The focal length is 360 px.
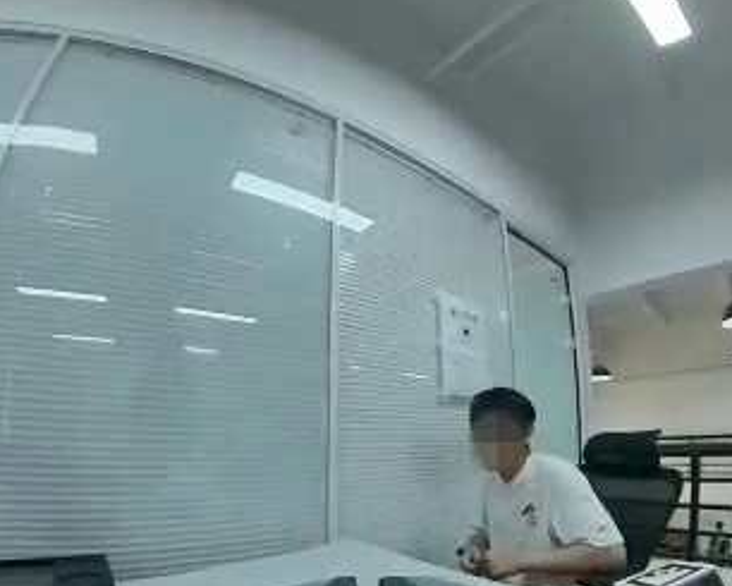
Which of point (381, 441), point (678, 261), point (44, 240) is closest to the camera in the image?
point (44, 240)

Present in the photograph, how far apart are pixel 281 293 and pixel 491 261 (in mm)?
1181

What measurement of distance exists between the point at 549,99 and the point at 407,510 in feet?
9.64

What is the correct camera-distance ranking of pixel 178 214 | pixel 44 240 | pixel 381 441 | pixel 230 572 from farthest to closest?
1. pixel 381 441
2. pixel 178 214
3. pixel 44 240
4. pixel 230 572

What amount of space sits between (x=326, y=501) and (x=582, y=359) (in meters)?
2.08

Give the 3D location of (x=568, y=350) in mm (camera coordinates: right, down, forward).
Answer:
(1350, 322, 2240)

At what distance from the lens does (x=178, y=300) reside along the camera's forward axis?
917 mm

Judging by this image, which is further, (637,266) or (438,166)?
(637,266)

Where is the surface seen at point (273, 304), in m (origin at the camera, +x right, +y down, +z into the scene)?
(-0.272, 0.029, 1.074)

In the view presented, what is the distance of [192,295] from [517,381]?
1.54m

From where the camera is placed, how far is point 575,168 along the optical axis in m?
2.79

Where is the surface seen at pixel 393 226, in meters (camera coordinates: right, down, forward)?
(0.109, -0.269, 1.496)

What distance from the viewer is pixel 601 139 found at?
2.68 metres

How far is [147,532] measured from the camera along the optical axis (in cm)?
65.4

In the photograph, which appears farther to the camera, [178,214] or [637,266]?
[637,266]

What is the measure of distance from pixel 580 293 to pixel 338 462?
2252mm

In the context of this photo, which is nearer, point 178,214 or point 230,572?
point 230,572

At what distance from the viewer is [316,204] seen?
51.11 inches

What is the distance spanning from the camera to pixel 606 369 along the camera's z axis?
14.456ft

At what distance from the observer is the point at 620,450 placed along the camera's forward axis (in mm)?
1073

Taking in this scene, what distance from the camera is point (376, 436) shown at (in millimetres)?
1129

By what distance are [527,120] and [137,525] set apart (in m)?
3.27

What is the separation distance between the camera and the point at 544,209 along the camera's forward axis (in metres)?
2.46
